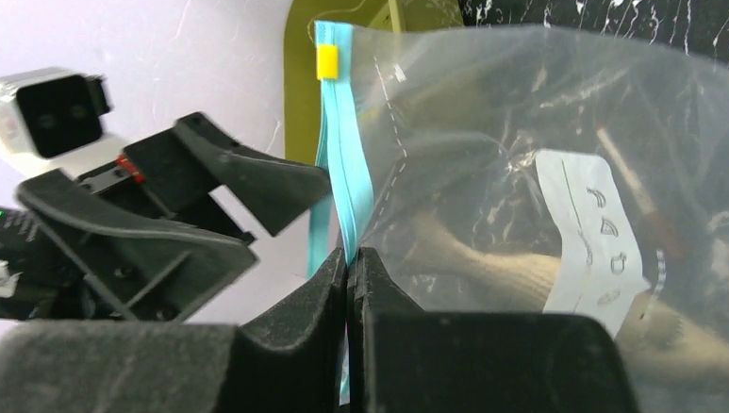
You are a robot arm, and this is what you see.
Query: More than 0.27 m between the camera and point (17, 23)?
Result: yes
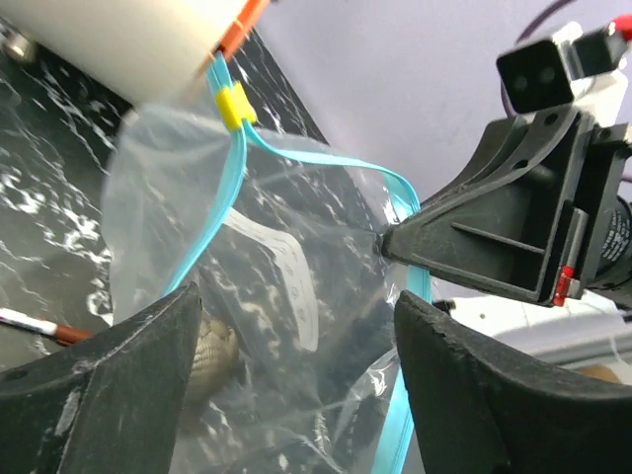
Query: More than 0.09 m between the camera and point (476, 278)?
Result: yes
